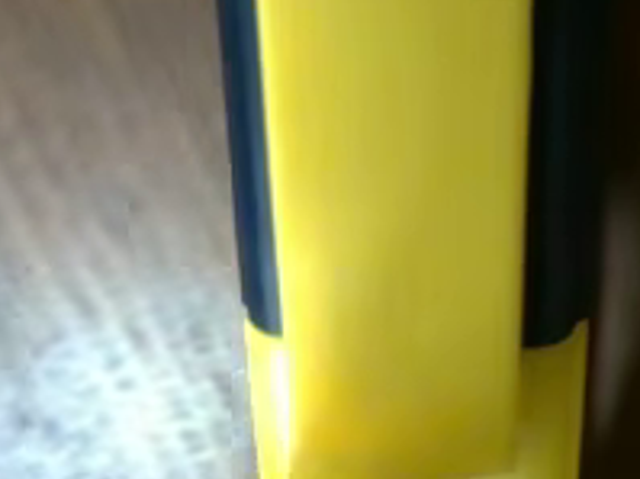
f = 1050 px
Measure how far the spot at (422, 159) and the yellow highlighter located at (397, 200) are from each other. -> 0.3 centimetres
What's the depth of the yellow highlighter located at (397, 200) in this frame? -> 6.3 centimetres
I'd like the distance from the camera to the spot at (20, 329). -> 9.4 centimetres
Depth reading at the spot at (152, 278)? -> 8.9 centimetres
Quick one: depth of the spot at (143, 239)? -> 8.7 centimetres
